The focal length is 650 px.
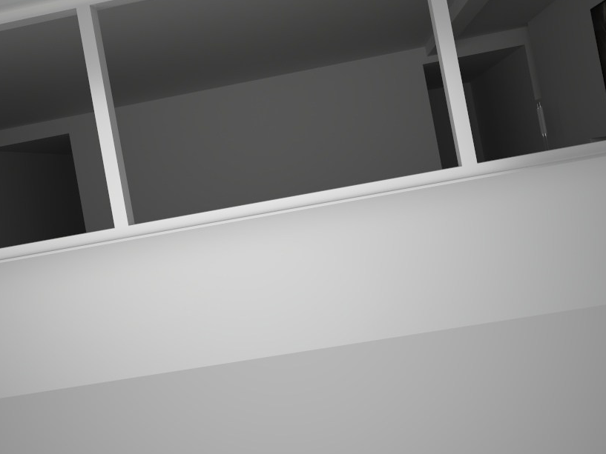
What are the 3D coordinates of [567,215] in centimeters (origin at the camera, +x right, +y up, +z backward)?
(152, 7, -381)

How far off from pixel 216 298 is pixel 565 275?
2.04 m

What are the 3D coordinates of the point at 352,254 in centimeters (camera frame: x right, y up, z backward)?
(29, -16, -391)

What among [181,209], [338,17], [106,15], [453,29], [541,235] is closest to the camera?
[541,235]

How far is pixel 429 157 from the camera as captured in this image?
29.9 feet

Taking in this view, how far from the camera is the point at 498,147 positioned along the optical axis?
11593 millimetres

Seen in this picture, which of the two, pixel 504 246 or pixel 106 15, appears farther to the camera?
pixel 106 15

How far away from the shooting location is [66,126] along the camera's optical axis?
9416 mm

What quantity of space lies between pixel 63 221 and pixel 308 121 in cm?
550

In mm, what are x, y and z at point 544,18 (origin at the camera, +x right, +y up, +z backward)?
(2957, 2552, -7882)

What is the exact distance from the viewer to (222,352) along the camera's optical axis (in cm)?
402

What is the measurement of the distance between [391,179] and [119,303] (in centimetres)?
182

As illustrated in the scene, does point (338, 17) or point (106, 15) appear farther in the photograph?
point (338, 17)

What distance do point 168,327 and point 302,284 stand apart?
86 centimetres

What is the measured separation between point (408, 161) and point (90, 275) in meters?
5.94

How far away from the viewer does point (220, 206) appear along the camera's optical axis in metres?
9.37

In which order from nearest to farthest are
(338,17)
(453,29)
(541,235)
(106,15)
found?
(541,235) < (106,15) < (338,17) < (453,29)

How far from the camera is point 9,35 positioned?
4.85m

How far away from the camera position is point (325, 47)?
25.1ft

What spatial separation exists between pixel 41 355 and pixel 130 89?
4746mm

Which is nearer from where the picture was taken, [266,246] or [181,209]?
[266,246]

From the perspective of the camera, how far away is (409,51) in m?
9.00

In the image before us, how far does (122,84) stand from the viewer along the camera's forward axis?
7680mm
